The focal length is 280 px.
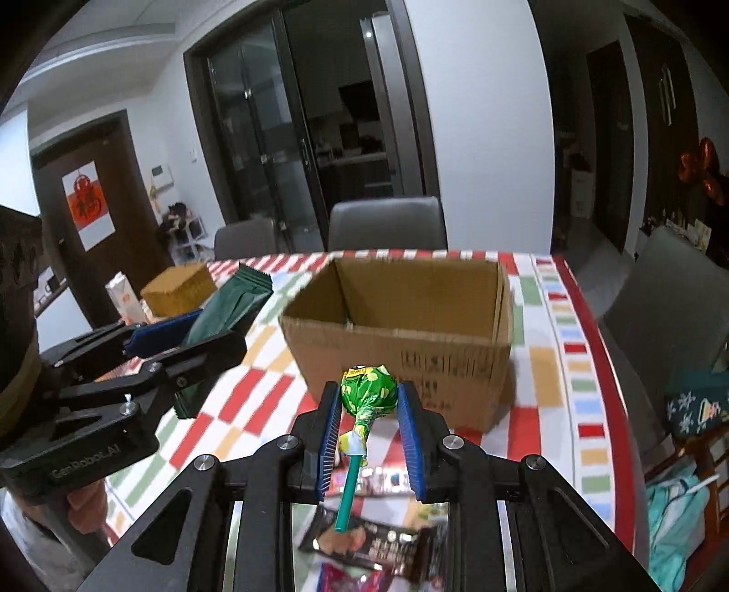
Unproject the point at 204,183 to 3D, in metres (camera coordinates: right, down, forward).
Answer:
(-1.231, -0.979, 1.680)

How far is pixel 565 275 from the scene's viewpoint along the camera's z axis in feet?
1.65

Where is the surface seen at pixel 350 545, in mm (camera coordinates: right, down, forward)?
(-18, 221, 200)

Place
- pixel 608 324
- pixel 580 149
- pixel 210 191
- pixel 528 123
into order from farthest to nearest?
pixel 580 149 → pixel 210 191 → pixel 528 123 → pixel 608 324

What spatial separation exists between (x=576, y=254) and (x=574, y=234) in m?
0.51

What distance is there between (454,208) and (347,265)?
3.712 ft

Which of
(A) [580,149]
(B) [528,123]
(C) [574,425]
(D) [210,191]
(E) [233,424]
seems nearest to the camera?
(C) [574,425]

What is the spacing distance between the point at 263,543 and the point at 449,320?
36.5 cm

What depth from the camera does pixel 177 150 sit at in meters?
1.55

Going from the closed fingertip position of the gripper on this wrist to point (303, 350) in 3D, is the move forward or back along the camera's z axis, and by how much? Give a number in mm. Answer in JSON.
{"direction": "forward", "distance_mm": 168}

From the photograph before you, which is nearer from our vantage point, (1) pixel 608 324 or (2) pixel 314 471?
(2) pixel 314 471

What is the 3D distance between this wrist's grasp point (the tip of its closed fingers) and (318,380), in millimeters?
212

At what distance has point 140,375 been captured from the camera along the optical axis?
0.08 meters

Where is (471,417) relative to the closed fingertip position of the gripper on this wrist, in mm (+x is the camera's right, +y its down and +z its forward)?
(107, 73, 141)

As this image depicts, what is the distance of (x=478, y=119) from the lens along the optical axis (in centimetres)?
98.0

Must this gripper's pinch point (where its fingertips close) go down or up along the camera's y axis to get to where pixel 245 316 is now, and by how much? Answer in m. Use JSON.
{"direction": "up", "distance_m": 0.035}

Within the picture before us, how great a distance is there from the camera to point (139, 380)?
76mm

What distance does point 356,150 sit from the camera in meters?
3.28

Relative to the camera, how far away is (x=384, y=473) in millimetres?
262

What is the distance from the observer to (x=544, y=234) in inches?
47.23

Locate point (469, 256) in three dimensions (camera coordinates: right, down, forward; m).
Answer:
(0.245, -0.140, 0.642)

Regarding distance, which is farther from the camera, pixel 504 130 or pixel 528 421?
pixel 504 130

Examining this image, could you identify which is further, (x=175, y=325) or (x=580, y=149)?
(x=580, y=149)

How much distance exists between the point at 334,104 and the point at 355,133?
20.36 inches

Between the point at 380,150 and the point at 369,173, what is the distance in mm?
339

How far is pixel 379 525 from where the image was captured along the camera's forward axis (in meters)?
0.21

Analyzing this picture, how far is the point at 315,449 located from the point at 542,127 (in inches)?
56.82
